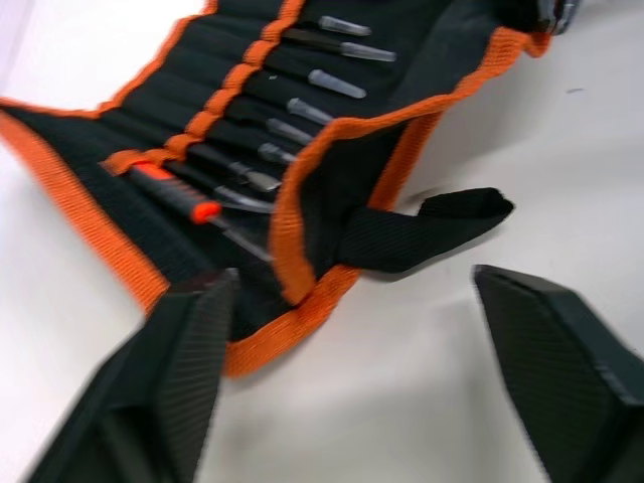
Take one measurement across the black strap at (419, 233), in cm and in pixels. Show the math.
Real size ≈ 5.2 cm
Edge pixels: (338, 248), (507, 218)
Size in pixels = √((507 − 338)² + (248 − 218)²) = 172 px
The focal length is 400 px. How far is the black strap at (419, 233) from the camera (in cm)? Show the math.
Distance = focal length × real size / size in pixels = 400 × 5.2 / 172 = 12.1 cm
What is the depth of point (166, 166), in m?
0.15
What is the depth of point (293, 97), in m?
0.17
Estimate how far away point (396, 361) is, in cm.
11.2
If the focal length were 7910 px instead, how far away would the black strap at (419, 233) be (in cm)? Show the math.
Distance = focal length × real size / size in pixels = 7910 × 5.2 / 172 = 239.1 cm
